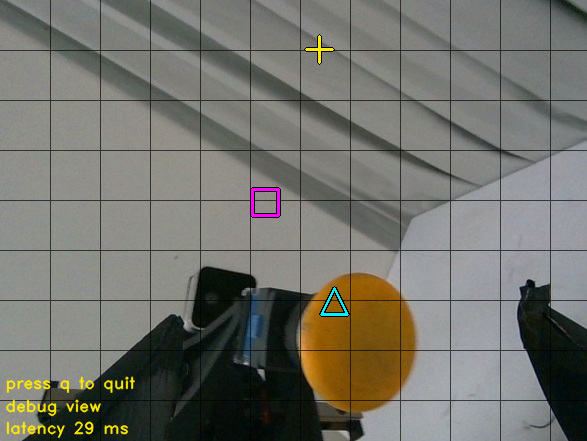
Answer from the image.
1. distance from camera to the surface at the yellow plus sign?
Around 55.4 cm
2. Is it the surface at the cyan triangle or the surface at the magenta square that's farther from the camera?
The surface at the magenta square
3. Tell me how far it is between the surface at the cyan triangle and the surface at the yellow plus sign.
Around 50.5 cm
